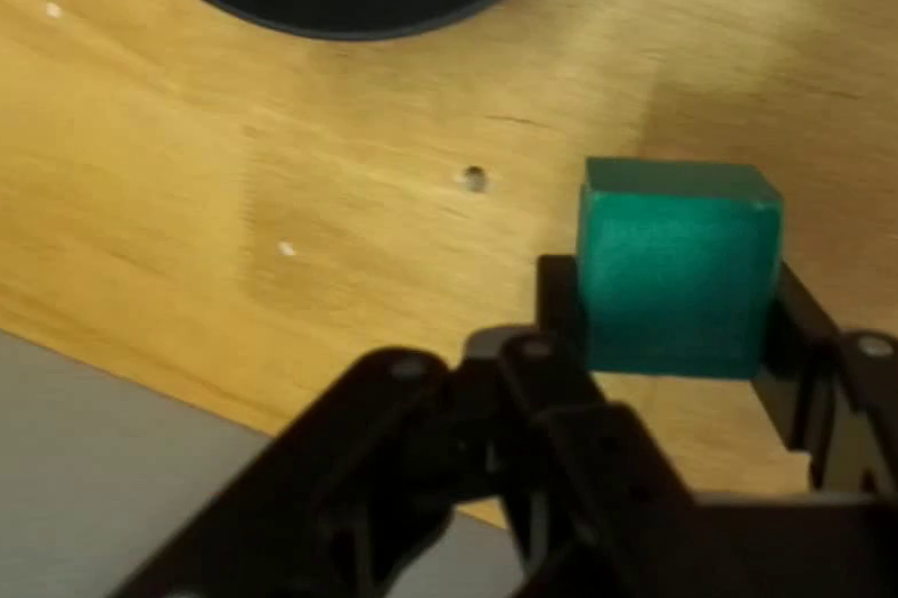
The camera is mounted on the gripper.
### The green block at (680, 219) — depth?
It's 5.7in away.

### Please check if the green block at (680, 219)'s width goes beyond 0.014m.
Yes.

